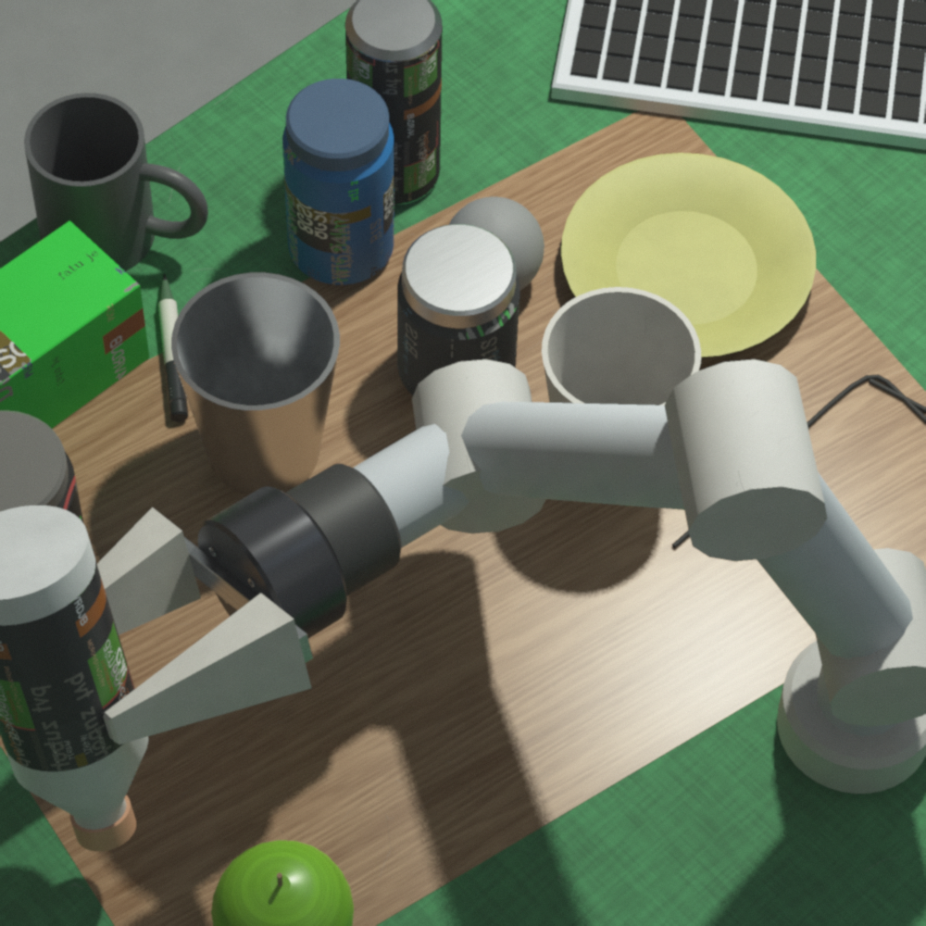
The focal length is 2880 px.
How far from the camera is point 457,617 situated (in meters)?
1.519

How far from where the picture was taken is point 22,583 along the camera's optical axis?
1.282 m

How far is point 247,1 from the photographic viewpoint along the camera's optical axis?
2901 millimetres

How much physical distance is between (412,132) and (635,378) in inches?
7.51

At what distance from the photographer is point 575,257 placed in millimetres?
1629

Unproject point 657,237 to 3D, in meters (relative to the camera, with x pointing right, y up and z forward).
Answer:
(0.112, 0.129, 1.653)

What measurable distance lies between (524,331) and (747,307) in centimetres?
12.6

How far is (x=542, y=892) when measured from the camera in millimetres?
1435

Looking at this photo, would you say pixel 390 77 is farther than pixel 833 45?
No

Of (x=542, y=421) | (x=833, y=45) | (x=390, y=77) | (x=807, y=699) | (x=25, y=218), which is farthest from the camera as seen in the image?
(x=25, y=218)

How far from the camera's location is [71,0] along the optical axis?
2.898 m

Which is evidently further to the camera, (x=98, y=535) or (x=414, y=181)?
(x=414, y=181)

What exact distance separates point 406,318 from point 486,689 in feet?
0.664

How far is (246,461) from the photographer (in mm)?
1519

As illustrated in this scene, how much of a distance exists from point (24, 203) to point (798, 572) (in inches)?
62.79

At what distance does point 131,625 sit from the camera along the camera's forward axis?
4.626 ft

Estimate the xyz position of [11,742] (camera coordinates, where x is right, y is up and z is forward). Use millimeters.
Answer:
(-210, -130, 1340)
